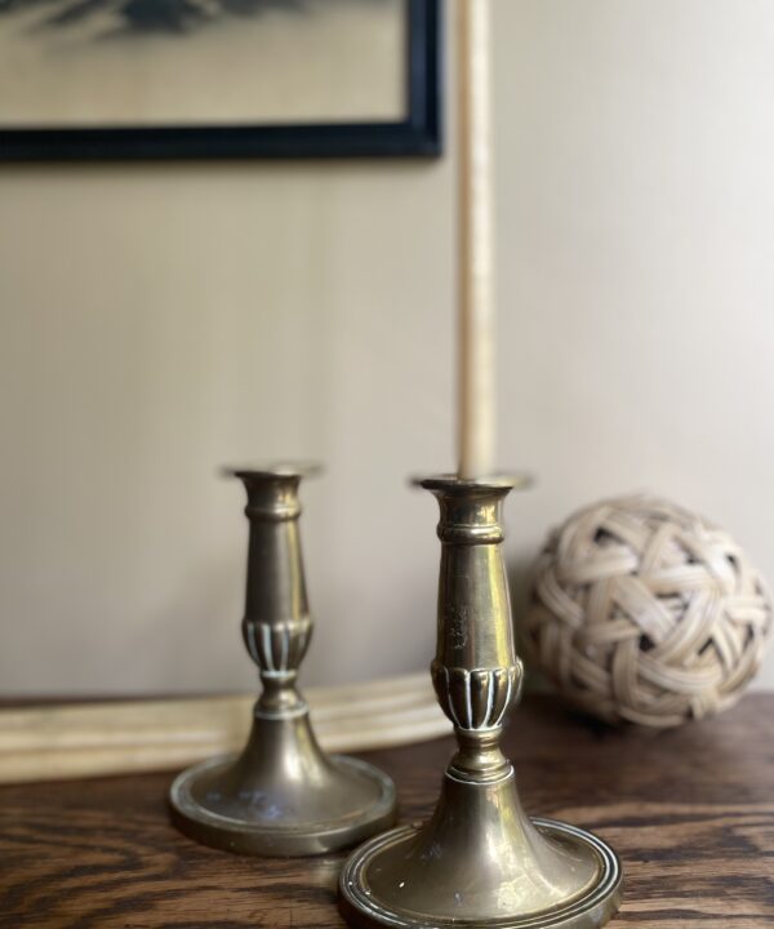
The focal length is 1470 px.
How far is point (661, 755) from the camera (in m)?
0.815
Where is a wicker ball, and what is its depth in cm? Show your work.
Location: (645, 613)
Edge pixels: (537, 577), (761, 652)
Apparent size = √((761 − 537)² + (652 − 577)²) = 236 px
True size ≈ 13.0 cm
Distance from the camera = focal length × true size ÷ apparent size = 1470 × 13.0 ÷ 236 = 81.0 cm
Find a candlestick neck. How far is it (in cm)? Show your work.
Location: (475, 625)
Edge pixels: (467, 480), (480, 782)
Apparent size = √((480 − 467)² + (782 − 480)²) = 302 px
True size ≈ 12.8 cm
Distance from the camera = focal length × true size ÷ apparent size = 1470 × 12.8 ÷ 302 = 62.3 cm
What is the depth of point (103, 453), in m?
0.961
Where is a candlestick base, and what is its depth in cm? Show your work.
Location: (481, 870)
Edge pixels: (342, 872), (618, 867)
Apparent size = √((618 − 342)² + (872 − 867)²) = 276 px
True size ≈ 11.7 cm
Distance from the camera = focal length × true size ÷ apparent size = 1470 × 11.7 ÷ 276 = 62.3 cm
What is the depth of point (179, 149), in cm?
93.4
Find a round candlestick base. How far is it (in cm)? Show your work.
Location: (283, 809)
Edge pixels: (172, 809), (394, 807)
Apparent size = √((394 − 172)² + (809 − 807)²) = 222 px
True size ≈ 10.8 cm
Distance from the camera = focal length × true size ÷ apparent size = 1470 × 10.8 ÷ 222 = 71.5 cm
